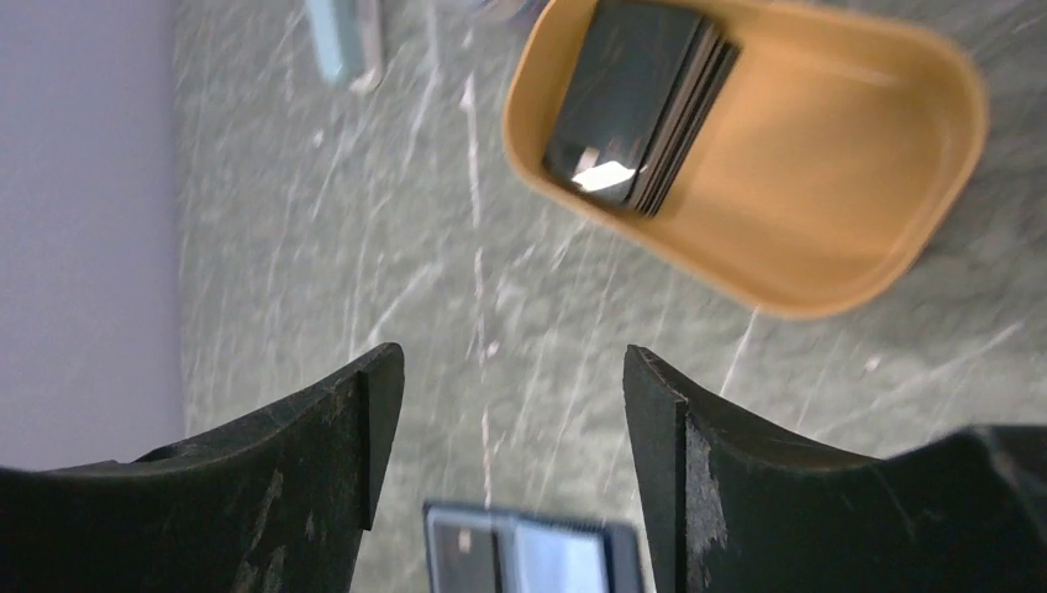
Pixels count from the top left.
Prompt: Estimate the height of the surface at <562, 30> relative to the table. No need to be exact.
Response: 3 centimetres

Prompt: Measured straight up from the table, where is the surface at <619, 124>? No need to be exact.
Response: 3 centimetres

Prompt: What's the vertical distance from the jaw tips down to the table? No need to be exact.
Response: 13 centimetres

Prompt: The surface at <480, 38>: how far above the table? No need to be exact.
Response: 0 centimetres

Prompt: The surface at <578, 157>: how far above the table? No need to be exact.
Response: 3 centimetres

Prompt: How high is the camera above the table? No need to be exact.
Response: 25 centimetres

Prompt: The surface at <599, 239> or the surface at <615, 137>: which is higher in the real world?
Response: The surface at <615, 137>

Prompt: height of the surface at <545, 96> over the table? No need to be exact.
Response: 3 centimetres

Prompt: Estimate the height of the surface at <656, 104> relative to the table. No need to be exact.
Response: 3 centimetres

